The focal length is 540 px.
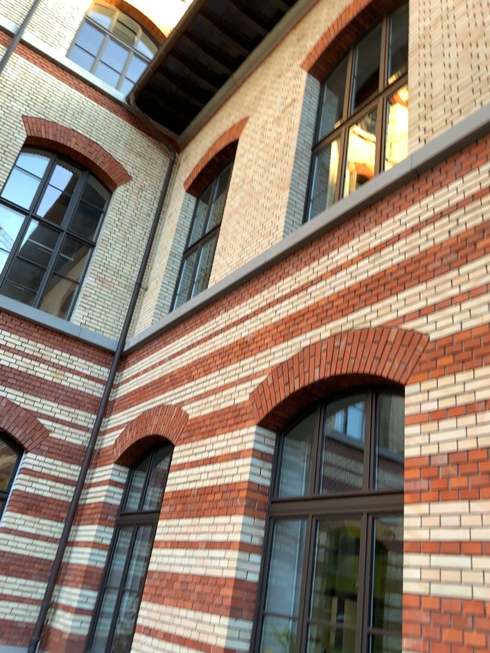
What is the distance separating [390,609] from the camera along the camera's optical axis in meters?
3.63

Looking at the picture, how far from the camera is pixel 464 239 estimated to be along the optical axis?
3.78 m

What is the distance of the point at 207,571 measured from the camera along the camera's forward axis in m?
4.68

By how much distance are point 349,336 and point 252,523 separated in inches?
70.5

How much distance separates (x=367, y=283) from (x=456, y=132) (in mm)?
1342

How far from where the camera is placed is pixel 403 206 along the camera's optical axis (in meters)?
4.53

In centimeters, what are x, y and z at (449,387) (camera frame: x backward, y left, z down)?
(-342, -129, 43)

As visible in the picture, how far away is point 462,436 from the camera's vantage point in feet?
10.5

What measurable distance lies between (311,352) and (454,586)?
7.54 ft

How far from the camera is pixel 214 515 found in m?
4.92

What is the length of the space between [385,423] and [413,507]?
94 cm

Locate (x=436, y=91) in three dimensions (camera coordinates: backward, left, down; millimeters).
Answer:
(-4570, -1621, -1922)

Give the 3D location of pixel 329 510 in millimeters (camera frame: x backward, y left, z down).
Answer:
(-4133, -649, 1452)

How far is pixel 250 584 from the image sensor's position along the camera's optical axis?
4.43 m

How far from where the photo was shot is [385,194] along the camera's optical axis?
481 centimetres

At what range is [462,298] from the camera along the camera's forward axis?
11.9 feet
